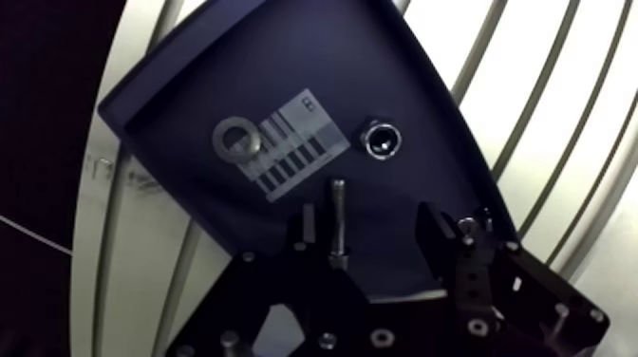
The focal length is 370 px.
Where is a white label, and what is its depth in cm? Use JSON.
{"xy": [304, 140], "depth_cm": 17.6}
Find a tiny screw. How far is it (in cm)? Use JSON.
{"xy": [327, 339], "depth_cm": 9.0}
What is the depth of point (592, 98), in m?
0.185
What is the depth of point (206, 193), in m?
0.182
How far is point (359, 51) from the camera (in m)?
0.161
